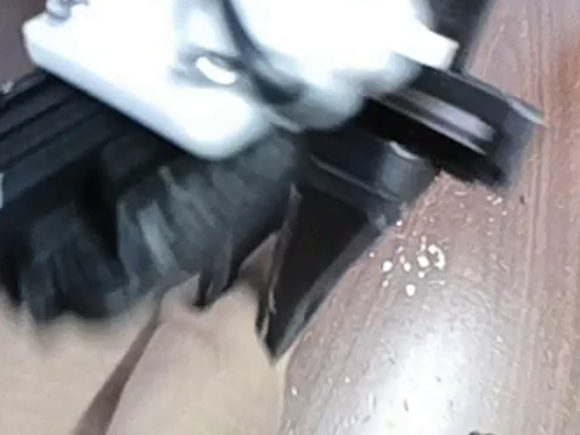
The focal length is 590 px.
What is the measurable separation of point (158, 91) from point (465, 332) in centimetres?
19.3

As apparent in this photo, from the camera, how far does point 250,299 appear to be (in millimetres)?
171

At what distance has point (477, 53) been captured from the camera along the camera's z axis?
0.322 metres

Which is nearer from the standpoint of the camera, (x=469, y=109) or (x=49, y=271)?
(x=49, y=271)

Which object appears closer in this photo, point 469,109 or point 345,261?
point 469,109

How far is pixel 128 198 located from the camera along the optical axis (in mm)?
62

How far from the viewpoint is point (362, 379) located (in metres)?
0.208

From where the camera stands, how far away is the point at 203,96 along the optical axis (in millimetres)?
68

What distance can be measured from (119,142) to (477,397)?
0.194m

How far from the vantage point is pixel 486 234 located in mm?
256

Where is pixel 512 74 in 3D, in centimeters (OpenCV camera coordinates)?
(13.2, -8.1, 32.2)

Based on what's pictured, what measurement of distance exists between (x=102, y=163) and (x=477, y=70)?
290mm

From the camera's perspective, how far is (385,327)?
0.221 m

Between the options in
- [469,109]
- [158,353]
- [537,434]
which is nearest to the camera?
[469,109]

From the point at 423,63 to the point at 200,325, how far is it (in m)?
0.096

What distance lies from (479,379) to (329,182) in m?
0.133

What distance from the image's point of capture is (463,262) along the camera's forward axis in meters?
0.245

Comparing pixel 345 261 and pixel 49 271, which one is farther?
pixel 345 261

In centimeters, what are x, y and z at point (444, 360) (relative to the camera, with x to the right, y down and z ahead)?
(6.1, 5.5, 22.0)

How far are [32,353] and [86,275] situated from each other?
4.67 inches

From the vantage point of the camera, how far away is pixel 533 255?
257 millimetres

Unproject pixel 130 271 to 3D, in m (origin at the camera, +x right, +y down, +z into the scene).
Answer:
(-0.018, 0.006, 0.065)

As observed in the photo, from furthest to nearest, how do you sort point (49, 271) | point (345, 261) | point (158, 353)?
point (158, 353) > point (345, 261) > point (49, 271)
